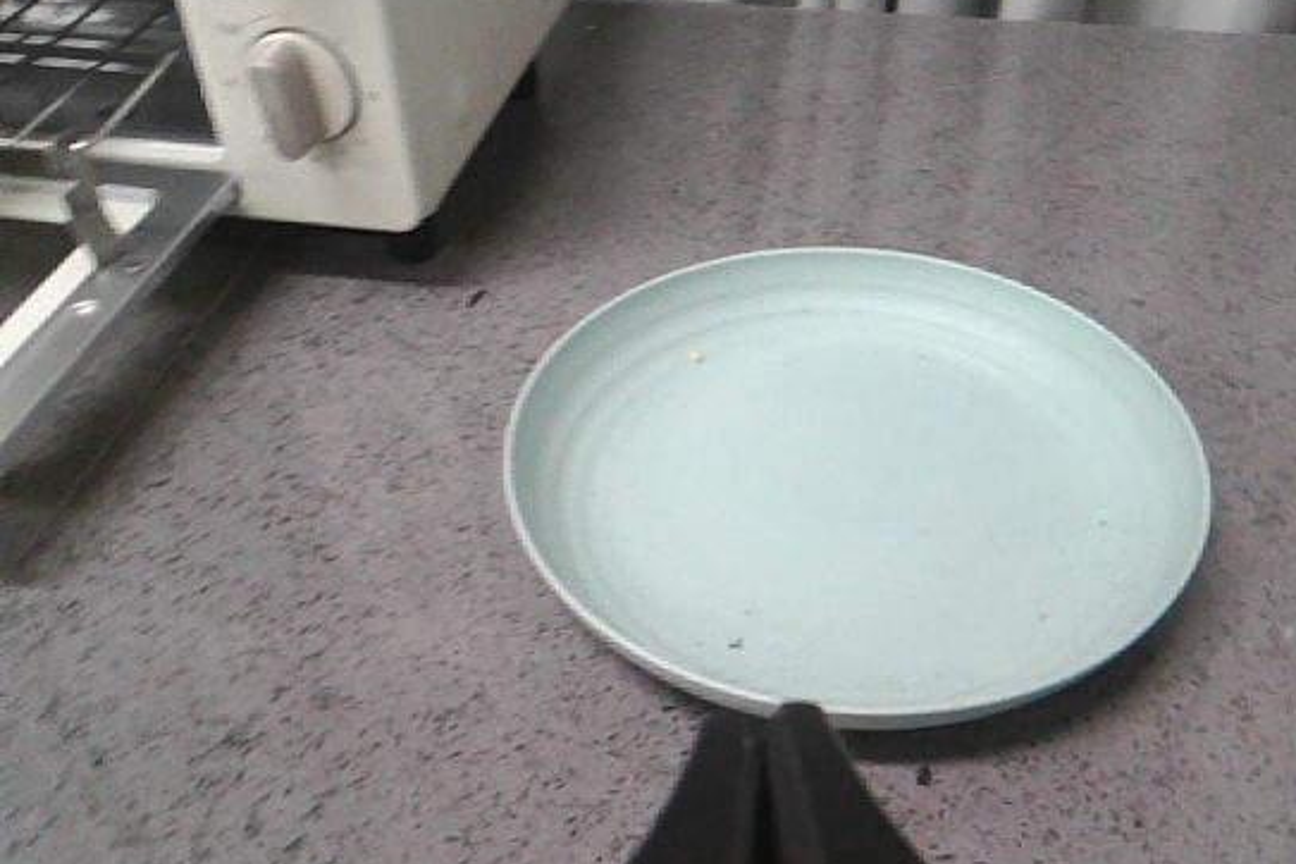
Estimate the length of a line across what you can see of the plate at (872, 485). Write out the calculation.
Actual size: about 19.4 cm
Edge pixels: (507, 488), (1208, 488)
Size in pixels = 1208 - 507 = 701 px
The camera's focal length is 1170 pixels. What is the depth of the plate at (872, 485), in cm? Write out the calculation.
Depth = focal length * actual size / size in pixels = 1170 * 19.4 / 701 = 32.4 cm
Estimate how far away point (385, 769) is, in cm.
28.1
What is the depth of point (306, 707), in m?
0.294
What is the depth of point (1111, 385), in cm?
37.4
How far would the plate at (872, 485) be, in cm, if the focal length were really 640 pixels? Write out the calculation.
Depth = focal length * actual size / size in pixels = 640 * 19.4 / 701 = 17.7 cm
